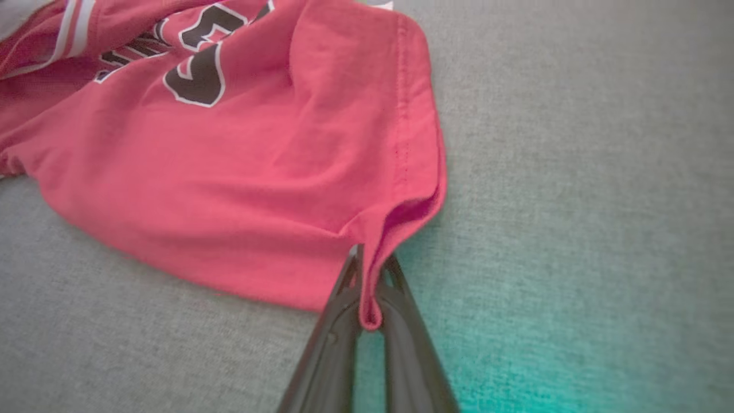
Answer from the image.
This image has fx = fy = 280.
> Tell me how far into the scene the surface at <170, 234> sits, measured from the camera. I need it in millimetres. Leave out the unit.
115
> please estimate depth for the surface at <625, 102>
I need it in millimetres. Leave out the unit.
124
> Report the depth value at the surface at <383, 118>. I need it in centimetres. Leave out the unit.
12.4
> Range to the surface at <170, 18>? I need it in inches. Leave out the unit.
7.4
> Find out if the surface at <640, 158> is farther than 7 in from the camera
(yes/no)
No
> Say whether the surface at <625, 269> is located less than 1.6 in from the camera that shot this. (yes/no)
No
